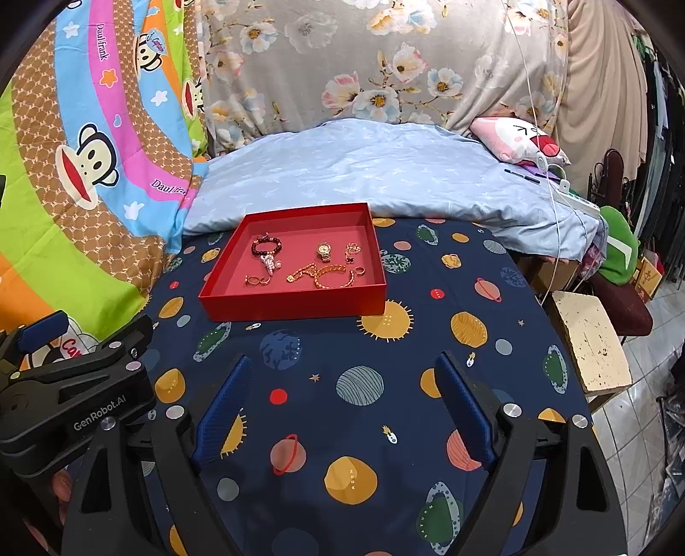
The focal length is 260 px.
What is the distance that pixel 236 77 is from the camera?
2.766 feet

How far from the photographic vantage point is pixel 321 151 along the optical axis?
875 mm

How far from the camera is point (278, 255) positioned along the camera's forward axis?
1.498ft

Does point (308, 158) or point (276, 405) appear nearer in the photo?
point (276, 405)

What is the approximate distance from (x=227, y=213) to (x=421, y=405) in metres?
0.53

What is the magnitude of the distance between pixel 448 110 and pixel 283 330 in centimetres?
125.1

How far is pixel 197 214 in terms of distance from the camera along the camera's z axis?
0.55 meters

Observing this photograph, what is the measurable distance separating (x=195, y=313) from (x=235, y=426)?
0.662ft

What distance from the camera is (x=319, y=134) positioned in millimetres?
1035

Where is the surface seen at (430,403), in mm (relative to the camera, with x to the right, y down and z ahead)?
(89, 119, 244)

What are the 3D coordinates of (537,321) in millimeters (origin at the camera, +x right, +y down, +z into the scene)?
(278, 49, 306)

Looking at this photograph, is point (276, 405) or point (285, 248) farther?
point (285, 248)

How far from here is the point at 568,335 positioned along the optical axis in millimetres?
561

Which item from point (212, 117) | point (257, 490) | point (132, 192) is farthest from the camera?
point (212, 117)

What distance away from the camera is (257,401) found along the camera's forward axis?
0.844 feet

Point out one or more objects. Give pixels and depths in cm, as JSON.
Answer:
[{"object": "dark blue cloth", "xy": [351, 428], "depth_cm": 23.2}]

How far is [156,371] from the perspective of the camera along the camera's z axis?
0.28 m

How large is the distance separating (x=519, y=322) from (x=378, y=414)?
0.23 meters
